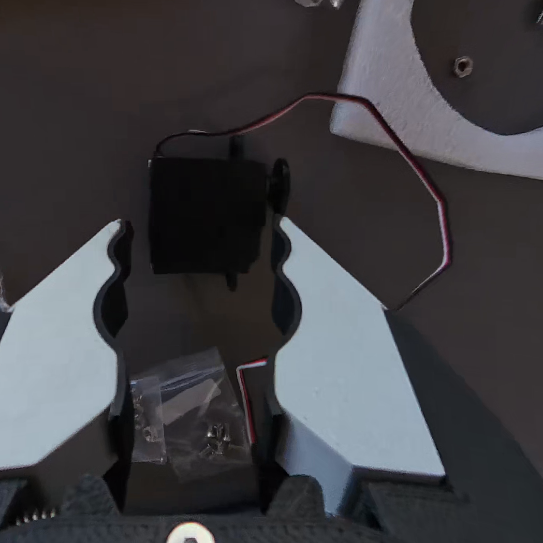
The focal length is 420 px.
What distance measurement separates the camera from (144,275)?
6.40 inches

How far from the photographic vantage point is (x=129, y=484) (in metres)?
0.188

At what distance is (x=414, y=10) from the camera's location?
158mm

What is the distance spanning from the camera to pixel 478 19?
16.4cm

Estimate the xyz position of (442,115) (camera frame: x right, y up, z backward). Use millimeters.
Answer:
(58, 56, -159)

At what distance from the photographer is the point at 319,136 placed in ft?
0.535

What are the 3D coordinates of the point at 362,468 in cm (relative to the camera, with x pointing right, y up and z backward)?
(1.3, -2.9, -6.6)

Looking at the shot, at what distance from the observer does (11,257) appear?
0.149 m

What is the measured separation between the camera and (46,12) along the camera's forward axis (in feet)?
0.426

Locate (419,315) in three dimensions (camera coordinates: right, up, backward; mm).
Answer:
(61, -18, -194)

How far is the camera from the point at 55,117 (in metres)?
0.139

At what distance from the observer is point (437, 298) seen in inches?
7.62
